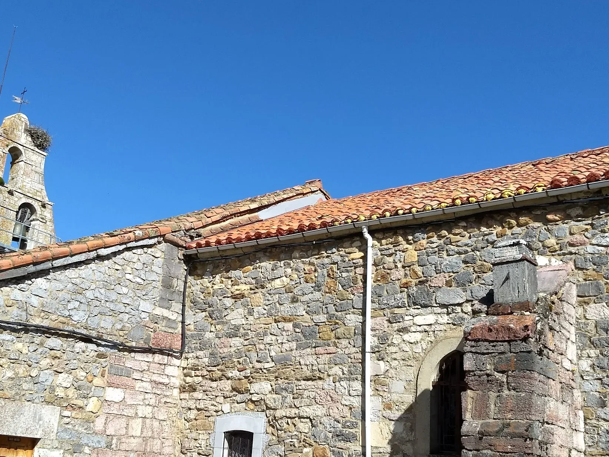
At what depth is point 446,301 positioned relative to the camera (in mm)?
8487

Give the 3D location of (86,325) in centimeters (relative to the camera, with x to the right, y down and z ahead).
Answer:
(-303, 135, 950)

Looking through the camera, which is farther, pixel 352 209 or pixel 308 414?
pixel 352 209

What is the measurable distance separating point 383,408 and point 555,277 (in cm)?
265

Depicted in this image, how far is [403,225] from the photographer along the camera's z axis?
9.12 meters

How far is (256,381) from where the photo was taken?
9.75m

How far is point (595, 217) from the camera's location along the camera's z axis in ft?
26.1

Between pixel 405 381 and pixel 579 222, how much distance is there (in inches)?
109

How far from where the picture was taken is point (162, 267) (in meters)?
10.8

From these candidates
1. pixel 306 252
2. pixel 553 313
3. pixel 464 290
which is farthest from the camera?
pixel 306 252

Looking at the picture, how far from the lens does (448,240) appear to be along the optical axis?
8.77m

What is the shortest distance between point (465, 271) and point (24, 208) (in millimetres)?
18488

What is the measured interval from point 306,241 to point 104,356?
10.8ft

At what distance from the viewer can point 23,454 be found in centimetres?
863

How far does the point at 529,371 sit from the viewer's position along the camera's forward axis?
19.5 ft

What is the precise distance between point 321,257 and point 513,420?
4.36 m

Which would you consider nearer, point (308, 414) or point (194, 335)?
point (308, 414)

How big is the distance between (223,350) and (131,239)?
215 cm

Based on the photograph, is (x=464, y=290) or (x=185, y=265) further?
(x=185, y=265)

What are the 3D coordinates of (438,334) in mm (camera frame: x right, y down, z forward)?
(1629, 1289, 8402)

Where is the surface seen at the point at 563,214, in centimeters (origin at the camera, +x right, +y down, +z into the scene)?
(302, -16, 817)

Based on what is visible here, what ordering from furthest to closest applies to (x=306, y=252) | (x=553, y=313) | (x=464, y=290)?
(x=306, y=252), (x=464, y=290), (x=553, y=313)

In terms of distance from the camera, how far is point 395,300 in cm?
886
